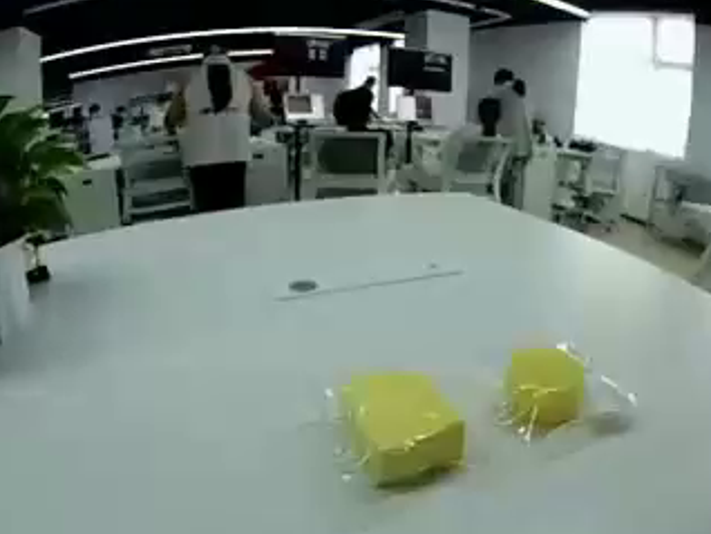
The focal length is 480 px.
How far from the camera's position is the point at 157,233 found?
1.00m

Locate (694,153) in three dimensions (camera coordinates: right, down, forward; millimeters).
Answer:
(3474, -1413, 3968)

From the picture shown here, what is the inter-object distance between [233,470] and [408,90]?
150.21 inches

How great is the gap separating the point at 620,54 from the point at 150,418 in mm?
6006

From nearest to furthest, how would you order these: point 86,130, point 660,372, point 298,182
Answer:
point 660,372, point 298,182, point 86,130

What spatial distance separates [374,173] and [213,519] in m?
2.66

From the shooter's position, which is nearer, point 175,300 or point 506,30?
point 175,300

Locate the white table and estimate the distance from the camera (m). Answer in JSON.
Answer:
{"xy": [101, 479], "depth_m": 0.304}

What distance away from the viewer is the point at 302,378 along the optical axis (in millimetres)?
444

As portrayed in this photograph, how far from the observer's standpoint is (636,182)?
14.567 feet

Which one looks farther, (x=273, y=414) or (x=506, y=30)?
(x=506, y=30)

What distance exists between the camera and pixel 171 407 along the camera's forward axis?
396mm

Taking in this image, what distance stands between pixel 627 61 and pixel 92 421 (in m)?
5.98

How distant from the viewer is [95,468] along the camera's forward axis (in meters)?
0.32

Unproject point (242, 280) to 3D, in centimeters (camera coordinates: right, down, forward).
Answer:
(-16.9, 1.7, 69.9)

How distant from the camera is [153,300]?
2.082 feet

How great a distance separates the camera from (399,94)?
3828 millimetres

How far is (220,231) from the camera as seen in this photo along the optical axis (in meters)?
0.98
